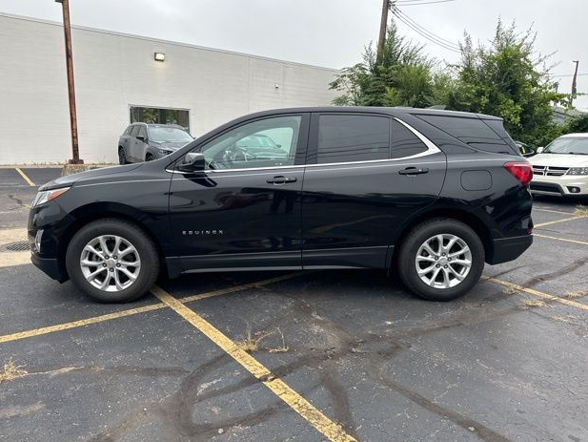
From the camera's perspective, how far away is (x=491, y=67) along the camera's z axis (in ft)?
52.4

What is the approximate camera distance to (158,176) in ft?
12.7

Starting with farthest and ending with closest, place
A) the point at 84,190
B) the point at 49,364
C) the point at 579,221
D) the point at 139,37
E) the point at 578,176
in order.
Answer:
the point at 139,37
the point at 578,176
the point at 579,221
the point at 84,190
the point at 49,364

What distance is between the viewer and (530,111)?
16008 millimetres

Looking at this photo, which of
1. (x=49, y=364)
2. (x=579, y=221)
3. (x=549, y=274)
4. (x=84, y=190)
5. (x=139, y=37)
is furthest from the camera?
(x=139, y=37)

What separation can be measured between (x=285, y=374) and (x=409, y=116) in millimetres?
2638

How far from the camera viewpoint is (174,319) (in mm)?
3664

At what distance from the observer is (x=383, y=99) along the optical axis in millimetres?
19290

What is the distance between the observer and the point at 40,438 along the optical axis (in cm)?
225

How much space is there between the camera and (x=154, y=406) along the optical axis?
2.53 m

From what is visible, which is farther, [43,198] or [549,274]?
[549,274]

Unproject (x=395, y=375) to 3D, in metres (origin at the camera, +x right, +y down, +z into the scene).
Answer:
(0.67, 1.02, 2.87)

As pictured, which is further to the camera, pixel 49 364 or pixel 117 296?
pixel 117 296

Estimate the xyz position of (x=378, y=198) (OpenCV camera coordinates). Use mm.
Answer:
(764, -206, 3912)

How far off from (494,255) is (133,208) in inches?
132

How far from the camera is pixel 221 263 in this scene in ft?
12.9

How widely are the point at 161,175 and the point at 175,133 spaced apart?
9.78 metres

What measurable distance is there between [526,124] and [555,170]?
691 centimetres

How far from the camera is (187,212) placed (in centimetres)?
384

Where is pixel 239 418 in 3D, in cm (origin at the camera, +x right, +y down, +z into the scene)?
(-30, 110, 242)

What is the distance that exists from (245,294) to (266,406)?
5.78 ft

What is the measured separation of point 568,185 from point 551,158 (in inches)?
35.2

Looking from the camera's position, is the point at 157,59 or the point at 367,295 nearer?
the point at 367,295
